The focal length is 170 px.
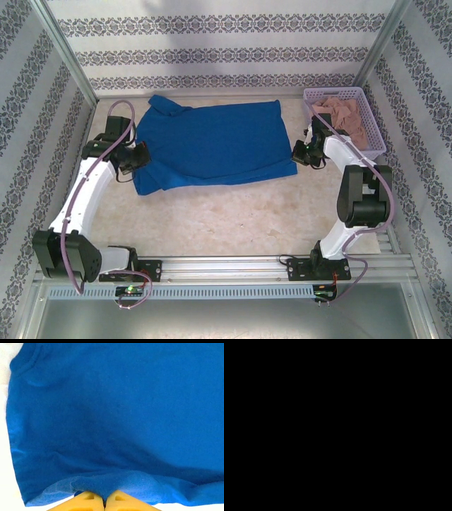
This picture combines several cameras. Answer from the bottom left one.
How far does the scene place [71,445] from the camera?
0.25 m

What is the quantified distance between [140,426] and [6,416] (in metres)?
0.20

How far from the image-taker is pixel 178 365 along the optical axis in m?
0.32

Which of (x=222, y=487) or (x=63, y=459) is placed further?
(x=222, y=487)

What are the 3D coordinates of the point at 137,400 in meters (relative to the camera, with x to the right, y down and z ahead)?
(0.042, -0.042, 0.287)

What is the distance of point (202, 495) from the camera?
0.31 metres

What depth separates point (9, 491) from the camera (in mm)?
231

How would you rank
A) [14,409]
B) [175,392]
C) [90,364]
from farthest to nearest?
1. [175,392]
2. [90,364]
3. [14,409]

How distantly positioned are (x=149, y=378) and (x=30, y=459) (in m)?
0.23

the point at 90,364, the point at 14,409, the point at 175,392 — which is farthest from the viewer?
the point at 175,392

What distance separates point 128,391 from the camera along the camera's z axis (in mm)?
283

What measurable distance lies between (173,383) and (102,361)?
0.13m

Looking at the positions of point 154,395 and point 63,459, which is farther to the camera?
point 154,395

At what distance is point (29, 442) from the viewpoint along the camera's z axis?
0.762 ft

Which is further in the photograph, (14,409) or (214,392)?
(214,392)

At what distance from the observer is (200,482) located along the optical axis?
32.6 cm

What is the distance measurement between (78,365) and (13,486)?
0.646 ft

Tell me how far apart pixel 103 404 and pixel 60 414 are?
0.07m

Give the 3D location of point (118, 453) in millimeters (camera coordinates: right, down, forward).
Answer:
(10, 41, 275)

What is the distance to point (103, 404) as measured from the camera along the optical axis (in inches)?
10.59

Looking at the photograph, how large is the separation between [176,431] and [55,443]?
0.677 feet

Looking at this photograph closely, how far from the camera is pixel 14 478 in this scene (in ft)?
0.76

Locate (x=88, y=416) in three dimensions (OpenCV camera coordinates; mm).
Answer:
(-36, -16, 262)
